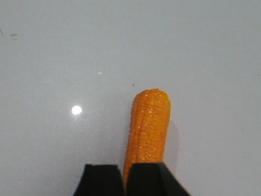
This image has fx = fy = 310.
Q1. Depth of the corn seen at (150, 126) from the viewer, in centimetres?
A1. 32.3 cm

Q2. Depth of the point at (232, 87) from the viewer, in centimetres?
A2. 39.9 cm

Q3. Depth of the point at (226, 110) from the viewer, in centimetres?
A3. 38.1 cm

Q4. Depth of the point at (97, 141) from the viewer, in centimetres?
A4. 36.3 cm

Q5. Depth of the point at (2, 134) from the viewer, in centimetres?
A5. 37.1 cm

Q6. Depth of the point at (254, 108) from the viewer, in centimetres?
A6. 38.3 cm

